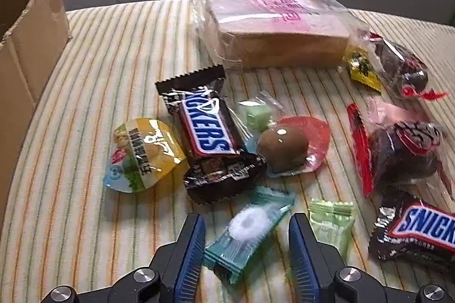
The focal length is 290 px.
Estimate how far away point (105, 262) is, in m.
0.107
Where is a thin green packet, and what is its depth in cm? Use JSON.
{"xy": [228, 255], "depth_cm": 11.2}
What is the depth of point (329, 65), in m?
0.204
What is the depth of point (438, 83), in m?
0.224
